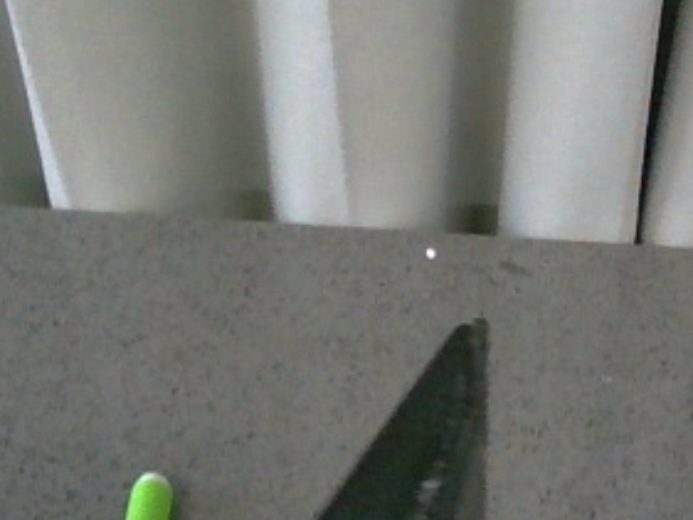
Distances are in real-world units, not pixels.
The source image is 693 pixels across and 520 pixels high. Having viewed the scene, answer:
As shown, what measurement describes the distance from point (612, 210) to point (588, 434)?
0.145m

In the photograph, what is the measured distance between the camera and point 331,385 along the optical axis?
0.465 meters

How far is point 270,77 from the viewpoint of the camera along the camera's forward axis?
0.523 meters

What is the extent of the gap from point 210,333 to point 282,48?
5.72 inches

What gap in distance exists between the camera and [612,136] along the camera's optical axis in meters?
0.494

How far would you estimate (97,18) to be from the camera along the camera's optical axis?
19.70 inches

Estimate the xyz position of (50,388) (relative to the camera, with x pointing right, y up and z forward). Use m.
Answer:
(-0.130, -0.056, 0.473)

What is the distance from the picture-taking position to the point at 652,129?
51.2cm

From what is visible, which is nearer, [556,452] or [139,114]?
[556,452]

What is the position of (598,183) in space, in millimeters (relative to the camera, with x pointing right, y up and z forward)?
(135, 41, 516)

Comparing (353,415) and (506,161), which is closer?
(353,415)

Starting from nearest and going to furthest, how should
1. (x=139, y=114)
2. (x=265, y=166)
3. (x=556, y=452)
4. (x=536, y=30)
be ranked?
1. (x=556, y=452)
2. (x=536, y=30)
3. (x=139, y=114)
4. (x=265, y=166)

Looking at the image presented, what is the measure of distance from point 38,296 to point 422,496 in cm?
47.4

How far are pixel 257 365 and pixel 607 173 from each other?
20.5cm

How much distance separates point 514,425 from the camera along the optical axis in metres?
0.441

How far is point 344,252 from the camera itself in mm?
542

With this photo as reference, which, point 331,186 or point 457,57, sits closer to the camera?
point 457,57

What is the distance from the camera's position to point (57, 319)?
508mm

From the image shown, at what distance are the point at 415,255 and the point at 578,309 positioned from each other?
0.094 m

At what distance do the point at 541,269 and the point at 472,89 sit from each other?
0.104m

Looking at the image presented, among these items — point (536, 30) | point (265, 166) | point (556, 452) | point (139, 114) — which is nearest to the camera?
point (556, 452)

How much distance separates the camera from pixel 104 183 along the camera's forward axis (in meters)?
0.565

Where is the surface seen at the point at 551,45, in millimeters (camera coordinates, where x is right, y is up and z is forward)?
(101, 106, 472)
